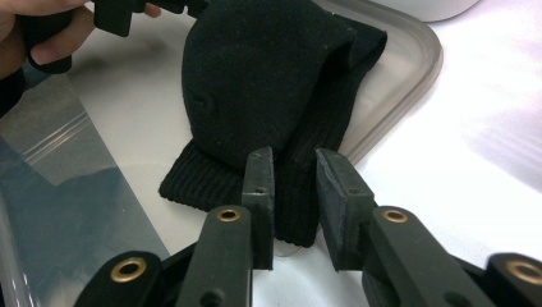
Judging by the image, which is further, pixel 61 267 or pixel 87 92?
pixel 87 92

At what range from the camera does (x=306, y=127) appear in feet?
0.364

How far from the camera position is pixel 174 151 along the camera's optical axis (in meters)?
0.147

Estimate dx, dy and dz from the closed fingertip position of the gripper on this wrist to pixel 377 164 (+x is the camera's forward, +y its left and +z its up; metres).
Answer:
(0.009, -0.038, 0.002)

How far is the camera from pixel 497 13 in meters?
0.150

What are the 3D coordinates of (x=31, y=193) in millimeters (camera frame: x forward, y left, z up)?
(151, 131, -22)

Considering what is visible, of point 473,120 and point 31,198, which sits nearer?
point 473,120

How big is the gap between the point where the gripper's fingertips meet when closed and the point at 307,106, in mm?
28

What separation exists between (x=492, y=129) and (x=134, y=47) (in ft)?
0.730

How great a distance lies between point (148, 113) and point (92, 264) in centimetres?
8.5

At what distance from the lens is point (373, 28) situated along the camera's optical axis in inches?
5.36

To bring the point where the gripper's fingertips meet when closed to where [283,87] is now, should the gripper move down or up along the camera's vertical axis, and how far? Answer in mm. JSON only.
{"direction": "up", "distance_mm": 31}

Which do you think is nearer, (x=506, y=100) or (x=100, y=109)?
(x=506, y=100)

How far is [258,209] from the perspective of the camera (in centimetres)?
7.1

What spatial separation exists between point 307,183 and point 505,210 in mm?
75

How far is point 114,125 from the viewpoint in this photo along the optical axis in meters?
0.165

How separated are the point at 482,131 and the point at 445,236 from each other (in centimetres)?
5.1

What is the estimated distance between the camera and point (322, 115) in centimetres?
11.3

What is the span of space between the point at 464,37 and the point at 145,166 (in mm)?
182

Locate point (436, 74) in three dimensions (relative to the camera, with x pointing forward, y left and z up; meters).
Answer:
(0.137, -0.083, 0.039)

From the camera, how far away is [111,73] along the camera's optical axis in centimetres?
19.2

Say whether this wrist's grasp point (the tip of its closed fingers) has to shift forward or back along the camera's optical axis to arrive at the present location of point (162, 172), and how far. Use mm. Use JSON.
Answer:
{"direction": "forward", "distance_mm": 29}

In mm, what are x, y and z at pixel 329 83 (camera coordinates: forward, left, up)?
(124, -26, 31)

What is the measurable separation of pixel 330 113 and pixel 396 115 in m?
0.038

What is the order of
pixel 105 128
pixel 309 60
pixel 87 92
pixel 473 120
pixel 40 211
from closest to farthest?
1. pixel 309 60
2. pixel 473 120
3. pixel 40 211
4. pixel 105 128
5. pixel 87 92

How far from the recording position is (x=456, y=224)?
0.103 metres

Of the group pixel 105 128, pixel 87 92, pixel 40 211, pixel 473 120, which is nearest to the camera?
pixel 473 120
